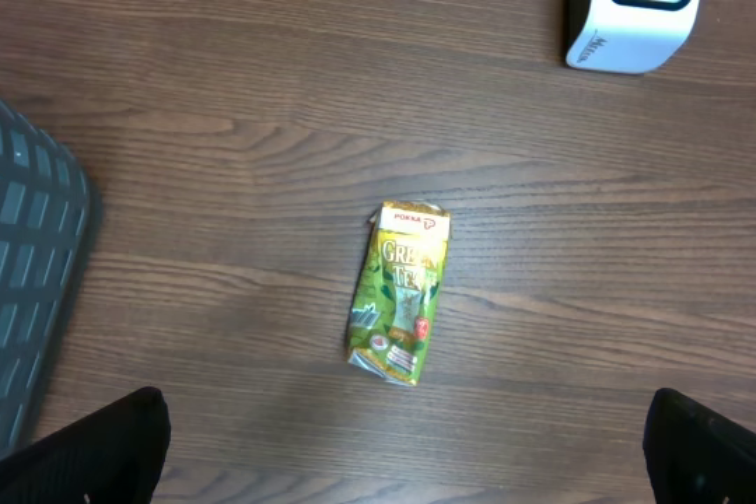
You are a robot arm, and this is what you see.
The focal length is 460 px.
claw tip to the packet seen at (399,286) distance = 24.4 centimetres.
